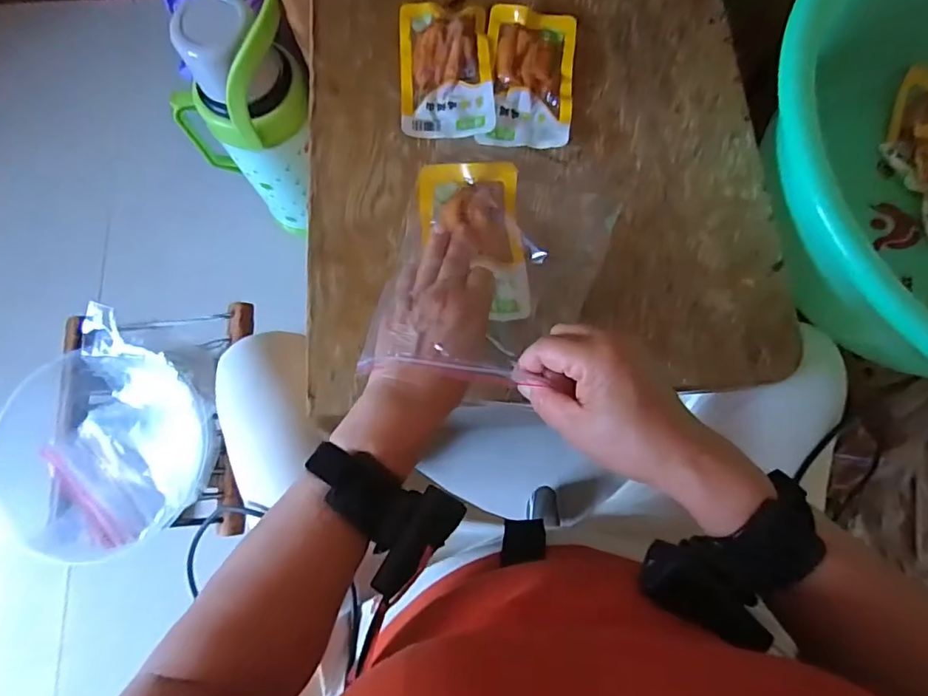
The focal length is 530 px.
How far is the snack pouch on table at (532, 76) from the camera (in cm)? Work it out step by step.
Opposite edges: (525, 5), (510, 147)
Physical span ≈ 12.8 cm
Apparent span = √((525 - 510)² + (147 - 5)²) = 143 px
Distance = focal length · physical span / apparent span = 530 · 12.8 / 143 = 47.4 cm
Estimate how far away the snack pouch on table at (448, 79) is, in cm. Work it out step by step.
Opposite edges: (436, 3), (436, 139)
Physical span ≈ 12.3 cm
Apparent span = 139 - 3 = 136 px
Distance = focal length · physical span / apparent span = 530 · 12.3 / 136 = 47.9 cm
